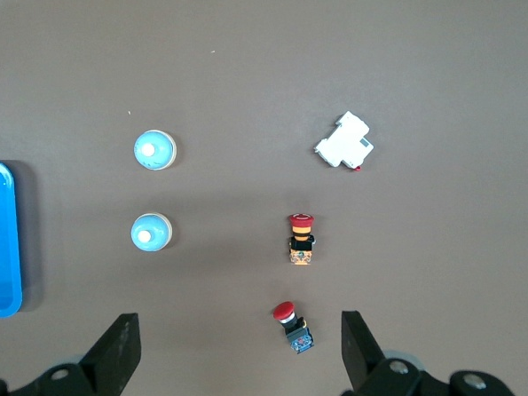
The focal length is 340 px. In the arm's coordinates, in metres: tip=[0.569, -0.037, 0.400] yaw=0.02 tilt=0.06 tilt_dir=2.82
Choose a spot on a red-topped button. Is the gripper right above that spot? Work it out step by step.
Red-topped button: at (285, 309)
Where the gripper would land: (268, 206)
Error right in the image ≈ 0.026 m
Error up in the image ≈ -0.170 m
Image right, in the arm's axes = (cos(yaw), sin(yaw)) = (cos(0.02), sin(0.02)) = (1.000, 0.020)
Image up, in the arm's axes = (-sin(yaw), cos(yaw)) = (-0.020, 1.000)
Move = error right × image right + error up × image up = 0.026 × (1.000, 0.020) + (-0.170) × (-0.020, 1.000) = (0.029, -0.169) m
Goal = tip + move = (0.569, -0.037) + (0.029, -0.169) = (0.598, -0.206) m
Distance to move = √(0.029² + (-0.169)²) = 0.171 m
Lined up (within 0.02 m)? 0.171 ≥ 0.02, so no
